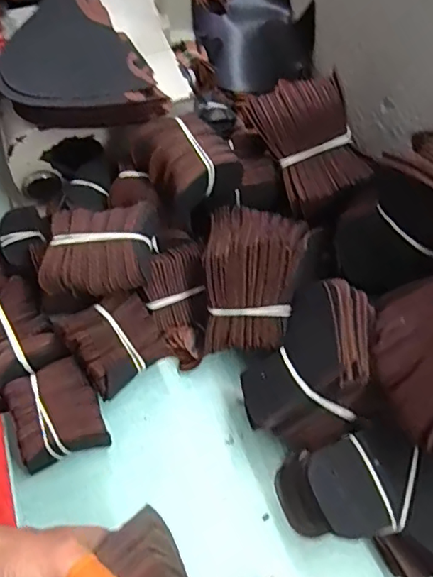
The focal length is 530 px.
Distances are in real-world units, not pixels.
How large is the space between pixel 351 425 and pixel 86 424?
9.36 inches

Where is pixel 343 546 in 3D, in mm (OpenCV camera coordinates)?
(112, 226, 499)

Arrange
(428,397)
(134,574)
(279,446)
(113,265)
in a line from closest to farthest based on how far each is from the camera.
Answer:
(134,574) < (428,397) < (113,265) < (279,446)

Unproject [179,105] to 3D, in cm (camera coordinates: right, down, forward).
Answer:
(-4.2, -20.8, 58.2)

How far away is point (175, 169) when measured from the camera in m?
0.505

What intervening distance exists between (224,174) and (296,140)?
91mm

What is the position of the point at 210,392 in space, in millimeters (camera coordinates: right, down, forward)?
(-7, 105, 560)

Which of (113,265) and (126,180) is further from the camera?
(126,180)

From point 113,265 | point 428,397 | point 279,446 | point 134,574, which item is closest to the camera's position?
point 134,574

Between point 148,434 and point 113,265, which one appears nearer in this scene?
point 113,265

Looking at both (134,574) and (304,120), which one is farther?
(304,120)

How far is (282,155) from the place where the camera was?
1.826 feet

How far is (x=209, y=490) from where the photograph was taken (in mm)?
525

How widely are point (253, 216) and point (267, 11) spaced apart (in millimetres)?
350

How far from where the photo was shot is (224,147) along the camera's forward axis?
52.0cm

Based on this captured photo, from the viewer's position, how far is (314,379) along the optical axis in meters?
0.454

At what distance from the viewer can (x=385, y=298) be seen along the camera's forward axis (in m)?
0.456

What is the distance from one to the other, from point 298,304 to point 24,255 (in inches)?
11.84

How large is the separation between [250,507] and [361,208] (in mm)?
301

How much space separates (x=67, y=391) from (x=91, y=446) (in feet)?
0.182

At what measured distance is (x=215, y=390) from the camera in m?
0.560

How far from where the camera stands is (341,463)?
0.460 meters

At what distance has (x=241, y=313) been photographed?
51.4cm
